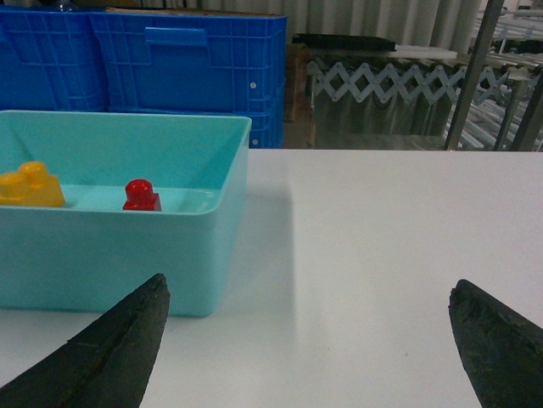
### How far into the scene is the grey folding lattice barrier located at [382, 85], counting from the camera? Measure in mm.
1493 millimeters

### How much is the distance from the blue box located at [127, 255] to the red block located at [141, 195]? Measure in mm.
122 millimeters

### How far away does the blue box located at [127, 255] sit from the point where this was shot? Measure in mm.
232 millimeters

### Which sits in front relative to the camera, the shelf located at [488, 76] or the spot at pixel [410, 263]?
The spot at pixel [410, 263]

### What's the difference between how far the red block located at [141, 195] is and how far the spot at pixel [461, 283] is from the camera? Measure in mm.
242 millimeters

### Which object lies further away from the lens, the spot at pixel [50, 244] or the spot at pixel [276, 280]?
The spot at pixel [276, 280]

### Camera-to-spot at pixel [144, 80] range? Measure in mm.
610 millimeters

